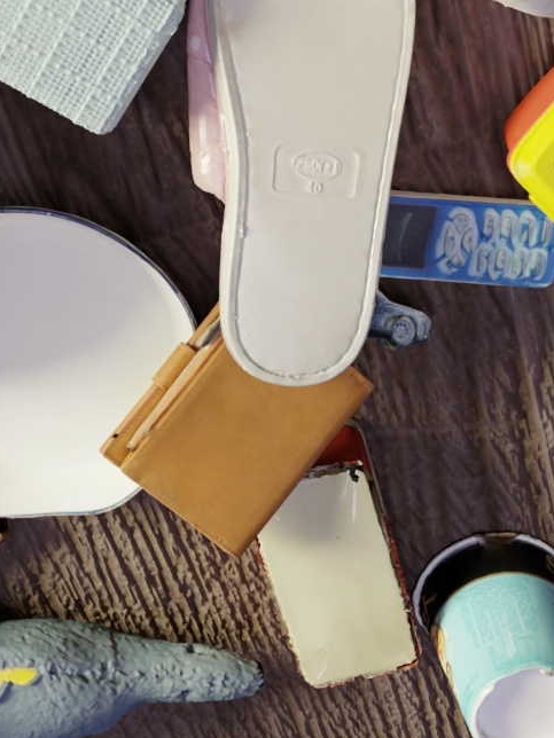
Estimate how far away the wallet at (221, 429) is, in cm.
60.4
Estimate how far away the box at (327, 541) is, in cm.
68.3
